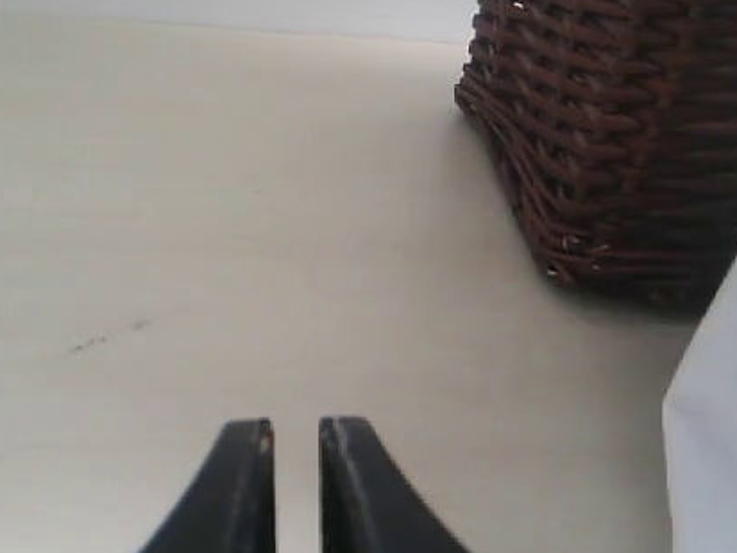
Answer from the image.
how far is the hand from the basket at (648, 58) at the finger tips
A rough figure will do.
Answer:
11 in.
